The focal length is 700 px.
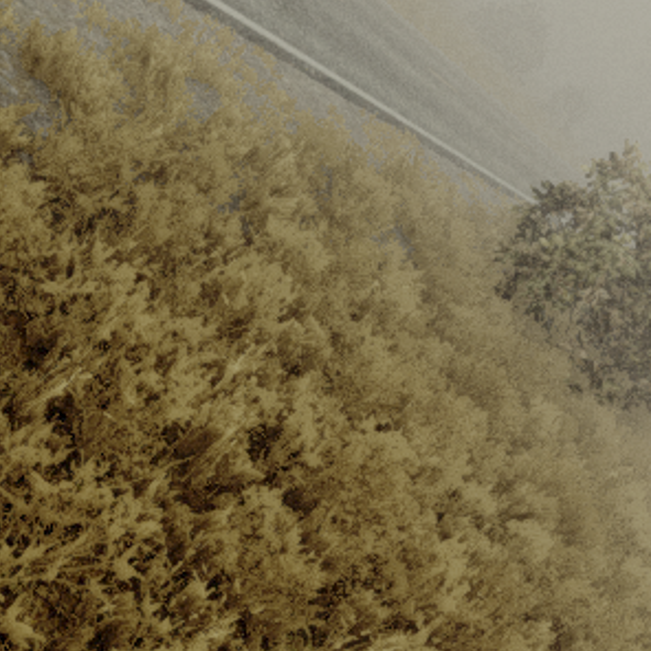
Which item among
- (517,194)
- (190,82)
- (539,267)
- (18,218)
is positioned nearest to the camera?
(18,218)

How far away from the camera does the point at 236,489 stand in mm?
4397

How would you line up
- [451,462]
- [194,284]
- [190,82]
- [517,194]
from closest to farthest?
1. [194,284]
2. [451,462]
3. [190,82]
4. [517,194]

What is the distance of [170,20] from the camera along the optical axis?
787 centimetres

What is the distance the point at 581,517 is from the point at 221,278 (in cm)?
457

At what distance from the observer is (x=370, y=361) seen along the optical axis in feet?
19.9

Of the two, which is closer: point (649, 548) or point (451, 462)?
point (451, 462)

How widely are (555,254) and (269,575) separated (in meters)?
7.61

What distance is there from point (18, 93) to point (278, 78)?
16.7ft

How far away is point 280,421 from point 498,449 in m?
3.04

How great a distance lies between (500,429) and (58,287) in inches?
216

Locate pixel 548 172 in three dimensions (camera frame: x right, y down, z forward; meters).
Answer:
(7.66, -5.20, 25.26)

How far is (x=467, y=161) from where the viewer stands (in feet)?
50.8

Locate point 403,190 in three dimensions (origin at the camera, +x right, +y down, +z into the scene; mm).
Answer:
(961, -1673, 9056)

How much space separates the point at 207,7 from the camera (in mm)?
8776

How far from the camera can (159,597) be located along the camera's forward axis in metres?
3.47

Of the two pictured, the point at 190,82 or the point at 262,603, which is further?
the point at 190,82

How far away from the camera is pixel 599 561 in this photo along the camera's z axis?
7.36 metres

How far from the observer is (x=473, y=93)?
897 inches

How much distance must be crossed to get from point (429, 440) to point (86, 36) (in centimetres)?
456

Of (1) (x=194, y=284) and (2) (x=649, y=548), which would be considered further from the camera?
(2) (x=649, y=548)

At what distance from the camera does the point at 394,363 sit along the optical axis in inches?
236
